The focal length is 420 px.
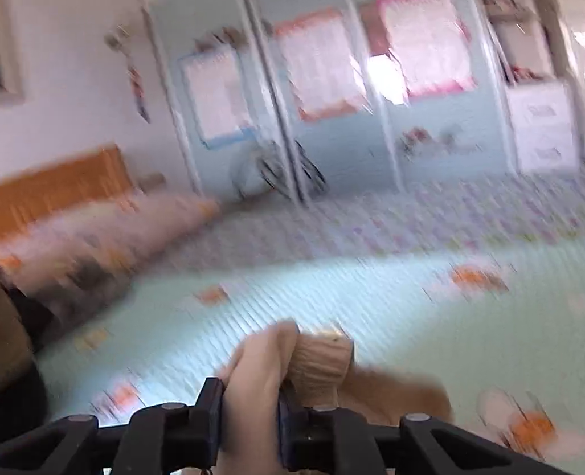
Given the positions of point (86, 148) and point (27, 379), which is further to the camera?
point (86, 148)

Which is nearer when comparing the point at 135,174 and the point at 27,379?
the point at 27,379

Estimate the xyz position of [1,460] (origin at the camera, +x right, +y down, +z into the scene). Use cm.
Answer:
(-5.4, 4.1, 5.8)

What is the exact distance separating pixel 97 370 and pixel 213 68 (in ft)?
7.80

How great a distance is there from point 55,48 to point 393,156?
6.661 feet

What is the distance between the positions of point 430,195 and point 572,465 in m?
1.21

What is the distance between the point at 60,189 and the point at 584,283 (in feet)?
6.53

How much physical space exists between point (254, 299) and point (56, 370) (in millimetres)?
461

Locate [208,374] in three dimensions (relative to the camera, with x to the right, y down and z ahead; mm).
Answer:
(-130, 214, 639)

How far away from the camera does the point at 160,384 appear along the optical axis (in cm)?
63.6

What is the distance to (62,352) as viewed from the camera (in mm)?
877

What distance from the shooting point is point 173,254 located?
1558 mm

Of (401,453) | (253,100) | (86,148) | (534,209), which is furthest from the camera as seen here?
(253,100)

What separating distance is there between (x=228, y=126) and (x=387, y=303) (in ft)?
7.52

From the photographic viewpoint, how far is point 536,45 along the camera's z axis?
227.2 cm

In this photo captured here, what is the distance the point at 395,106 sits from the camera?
7.635ft

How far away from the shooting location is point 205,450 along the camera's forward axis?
84mm

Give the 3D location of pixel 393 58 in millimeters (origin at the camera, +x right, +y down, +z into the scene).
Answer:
(584, -1024, 2239)

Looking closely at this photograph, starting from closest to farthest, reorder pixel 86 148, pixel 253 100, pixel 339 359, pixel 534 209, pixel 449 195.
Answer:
pixel 339 359, pixel 534 209, pixel 449 195, pixel 86 148, pixel 253 100

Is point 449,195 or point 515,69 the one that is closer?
point 449,195

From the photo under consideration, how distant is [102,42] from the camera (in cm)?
228.1

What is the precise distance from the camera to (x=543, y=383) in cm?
40.9

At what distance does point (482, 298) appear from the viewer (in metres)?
0.65
